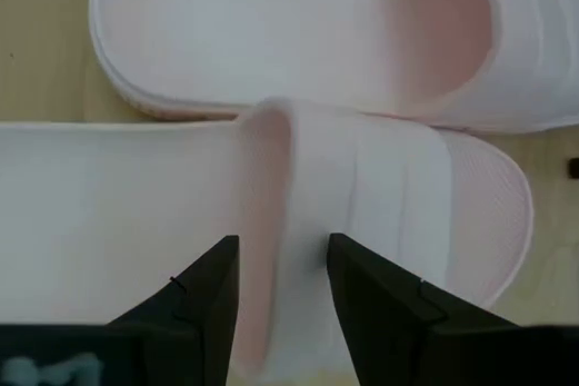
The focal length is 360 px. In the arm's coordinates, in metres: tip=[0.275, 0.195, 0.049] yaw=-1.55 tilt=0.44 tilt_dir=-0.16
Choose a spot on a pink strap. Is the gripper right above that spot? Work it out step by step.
Pink strap: pixel (337, 197)
Going straight down, the gripper lands at: (283, 249)
Gap right in the picture ≈ 0.018 m
Gap up in the picture ≈ 0.016 m
Picture right, in the arm's axes = (cos(yaw), sin(yaw)) = (cos(-1.55), sin(-1.55)) = (0.021, -1.000)
Picture up, in the arm's axes = (-sin(yaw), cos(yaw)) = (1.000, 0.021)
Move = gap right × picture right + gap up × picture up = 0.018 × (0.021, -1.000) + 0.016 × (1.000, 0.021) = (0.016, -0.018) m
New position = tip + move = (0.275, 0.195) + (0.016, -0.018) = (0.291, 0.177) m
Length of the move = √(0.016² + (-0.018)²) = 0.024 m
Lined up (within 0.02 m)? 0.024 ≥ 0.02, so no
